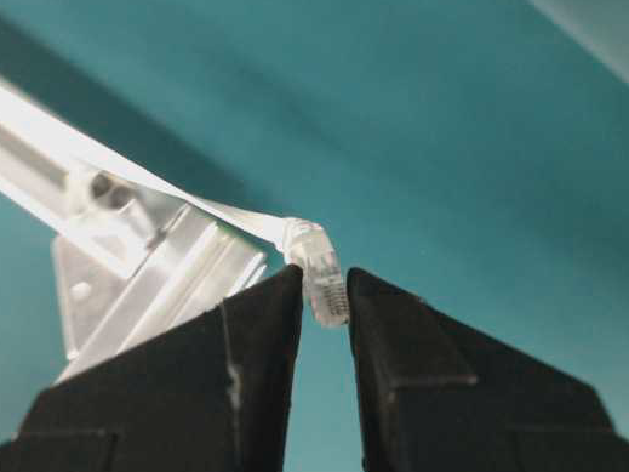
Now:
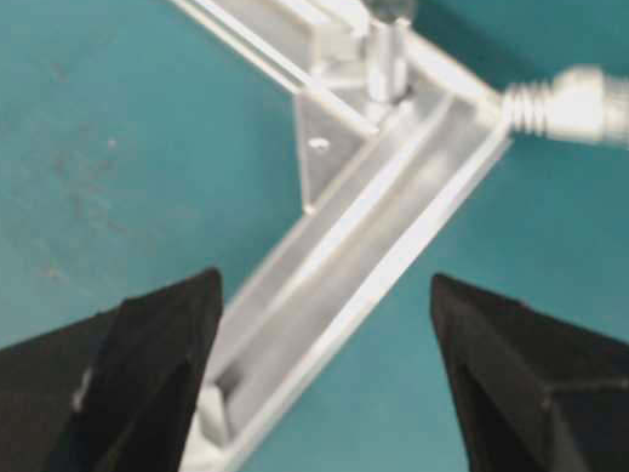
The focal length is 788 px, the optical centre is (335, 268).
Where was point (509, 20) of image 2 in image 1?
[256, 147]
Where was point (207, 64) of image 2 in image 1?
out of view
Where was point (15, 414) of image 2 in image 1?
on the gripper
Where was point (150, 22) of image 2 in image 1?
out of view
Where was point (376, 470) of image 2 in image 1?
out of view
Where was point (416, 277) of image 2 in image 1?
hidden
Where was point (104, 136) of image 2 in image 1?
out of view
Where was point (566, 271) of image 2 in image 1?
[326, 377]
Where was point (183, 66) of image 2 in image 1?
out of view
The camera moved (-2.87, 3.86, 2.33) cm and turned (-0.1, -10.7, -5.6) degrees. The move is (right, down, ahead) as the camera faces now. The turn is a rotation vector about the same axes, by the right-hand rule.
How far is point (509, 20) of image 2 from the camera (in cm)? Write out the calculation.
Same point in image 1: (256, 147)
Lens distortion: small
Corrected for the turn = (256, 147) rotated by (0.1, 10.7, 5.6) degrees = (416, 146)
Shift in y = 146 - 20 = 126 px
Pixels from centre = 146 - 268 = -122 px
Depth = (focal length · move down - pixels from centre · move ahead) / shift = (788 · 3.86 - (-122) · 2.33) / 126 = (3041.68 - (-284.26)) / 126 = 3325.94 / 126 = 26.4 cm
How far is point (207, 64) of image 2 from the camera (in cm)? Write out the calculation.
Same point in image 1: out of view, so can't triangulate
Estimated depth ≈ 27.5 cm
